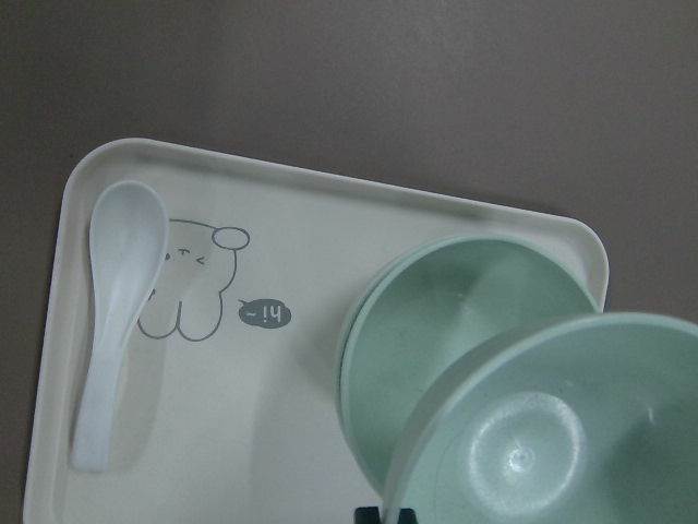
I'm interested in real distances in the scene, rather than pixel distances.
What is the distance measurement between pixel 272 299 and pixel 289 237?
0.115 feet

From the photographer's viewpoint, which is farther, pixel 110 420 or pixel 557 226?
pixel 557 226

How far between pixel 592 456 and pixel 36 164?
0.282 metres

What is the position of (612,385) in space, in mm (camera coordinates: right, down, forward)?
(100, 46, 193)

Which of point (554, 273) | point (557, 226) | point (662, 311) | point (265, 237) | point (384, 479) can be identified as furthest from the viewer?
point (662, 311)

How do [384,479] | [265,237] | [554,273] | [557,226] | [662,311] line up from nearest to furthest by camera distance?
[384,479], [554,273], [265,237], [557,226], [662,311]

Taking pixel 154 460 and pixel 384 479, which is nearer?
pixel 384 479

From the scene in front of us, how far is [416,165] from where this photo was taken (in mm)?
290

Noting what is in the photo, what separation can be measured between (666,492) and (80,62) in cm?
31.8

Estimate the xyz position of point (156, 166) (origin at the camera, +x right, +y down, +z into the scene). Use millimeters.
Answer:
(-97, -50, 255)

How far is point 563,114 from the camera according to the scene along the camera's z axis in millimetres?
309

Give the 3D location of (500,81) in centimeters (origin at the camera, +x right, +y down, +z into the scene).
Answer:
(8.9, -10.8, 29.8)

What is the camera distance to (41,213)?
9.72 inches

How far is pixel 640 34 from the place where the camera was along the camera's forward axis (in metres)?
0.318

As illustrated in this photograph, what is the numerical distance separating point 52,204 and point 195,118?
0.267 ft

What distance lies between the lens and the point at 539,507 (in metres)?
0.203

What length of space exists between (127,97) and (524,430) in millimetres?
239

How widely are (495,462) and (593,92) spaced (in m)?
0.236

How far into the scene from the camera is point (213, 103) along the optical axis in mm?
263

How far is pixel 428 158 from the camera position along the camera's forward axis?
292 mm

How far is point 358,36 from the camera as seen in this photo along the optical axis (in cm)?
27.7

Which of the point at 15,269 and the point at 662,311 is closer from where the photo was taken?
the point at 15,269

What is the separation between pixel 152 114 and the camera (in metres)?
0.256
